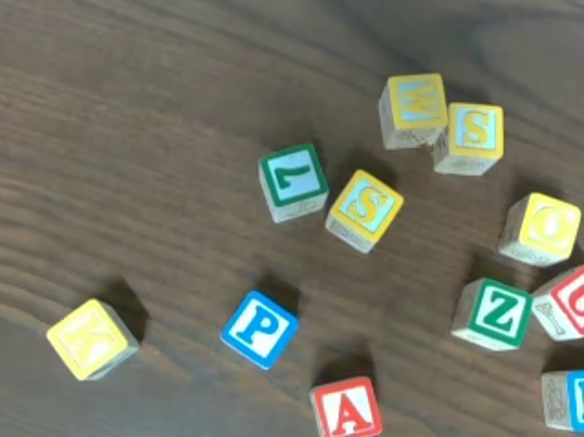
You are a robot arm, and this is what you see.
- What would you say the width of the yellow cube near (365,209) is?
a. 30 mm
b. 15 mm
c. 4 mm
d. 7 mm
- a
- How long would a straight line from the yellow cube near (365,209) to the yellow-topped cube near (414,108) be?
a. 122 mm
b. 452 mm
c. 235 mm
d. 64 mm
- d
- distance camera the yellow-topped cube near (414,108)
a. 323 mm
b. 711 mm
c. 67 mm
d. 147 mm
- a
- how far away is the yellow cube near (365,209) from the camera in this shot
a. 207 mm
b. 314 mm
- b
